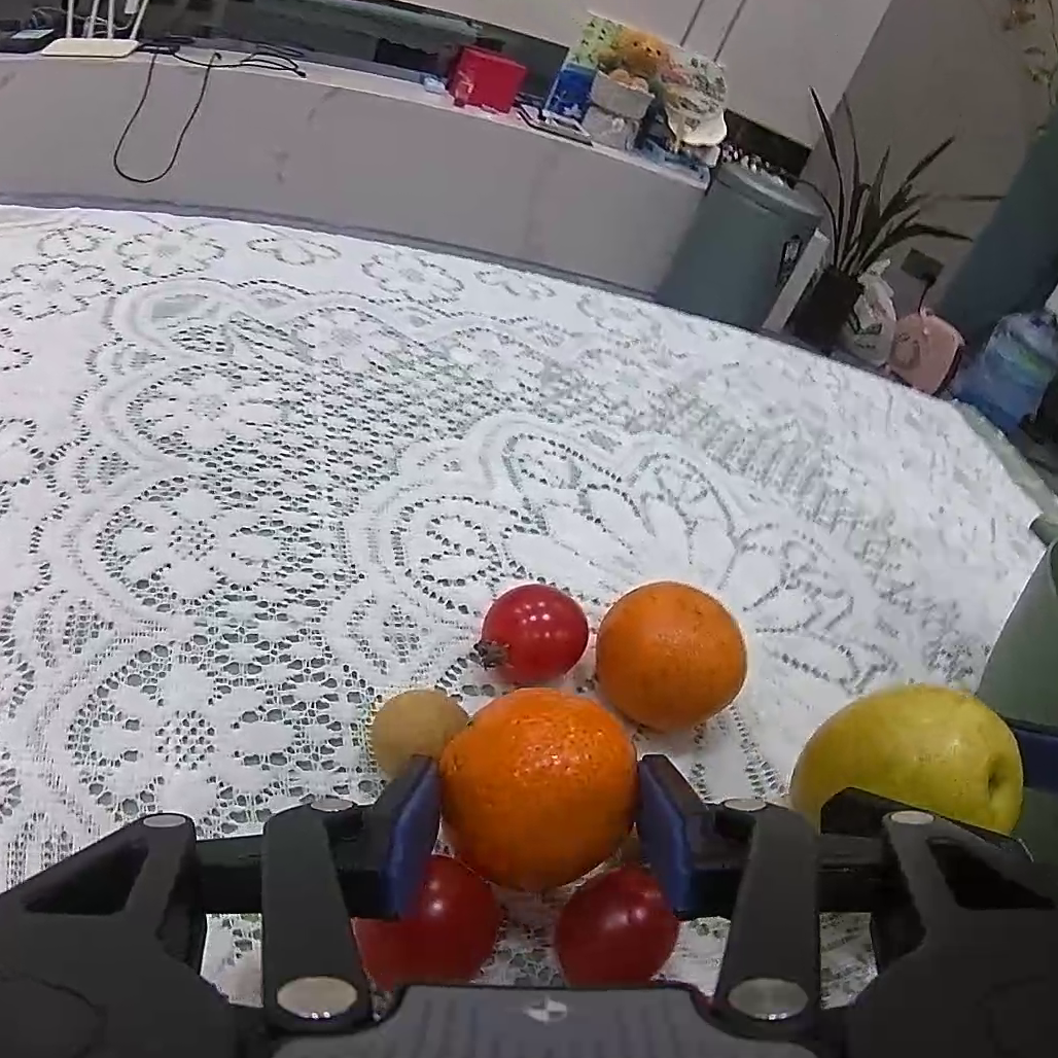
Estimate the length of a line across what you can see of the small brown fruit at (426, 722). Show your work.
Actual size ≈ 2.6 cm
Edges: (369, 746), (462, 708)
Apparent size = √((462 − 369)² + (746 − 708)²) = 100 px
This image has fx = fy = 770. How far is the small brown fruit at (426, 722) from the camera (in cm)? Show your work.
Distance from the camera = focal length × actual size / apparent size = 770 × 2.6 / 100 = 20.0 cm
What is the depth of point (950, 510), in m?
0.473
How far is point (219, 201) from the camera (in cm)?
134.1
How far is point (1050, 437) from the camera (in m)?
2.436
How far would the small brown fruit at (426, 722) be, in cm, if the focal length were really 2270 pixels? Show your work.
Distance from the camera = focal length × actual size / apparent size = 2270 × 2.6 / 100 = 59.0 cm
